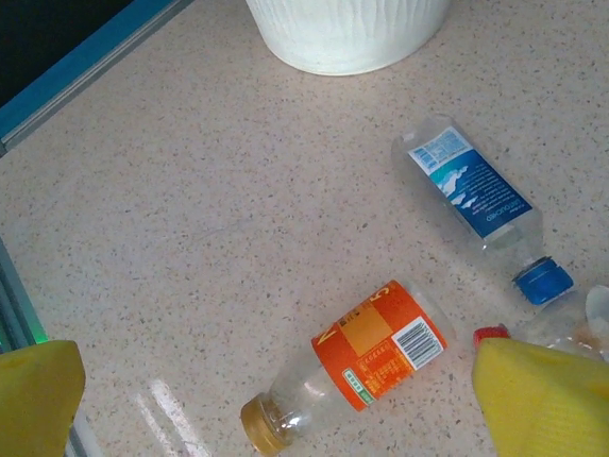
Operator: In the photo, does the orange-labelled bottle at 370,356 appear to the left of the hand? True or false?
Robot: false
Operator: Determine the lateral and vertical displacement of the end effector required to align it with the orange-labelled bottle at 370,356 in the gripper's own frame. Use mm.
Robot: right: 63 mm, then down: 134 mm
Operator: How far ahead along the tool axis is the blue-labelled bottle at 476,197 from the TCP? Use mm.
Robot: 204 mm
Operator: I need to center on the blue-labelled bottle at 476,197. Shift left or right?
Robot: right
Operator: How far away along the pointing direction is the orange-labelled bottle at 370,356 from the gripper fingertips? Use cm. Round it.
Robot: 13 cm
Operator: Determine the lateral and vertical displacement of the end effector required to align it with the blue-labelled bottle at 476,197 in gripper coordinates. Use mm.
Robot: right: 146 mm, then down: 54 mm
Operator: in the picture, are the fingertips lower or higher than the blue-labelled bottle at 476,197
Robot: lower
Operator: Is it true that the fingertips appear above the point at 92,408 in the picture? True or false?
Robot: true
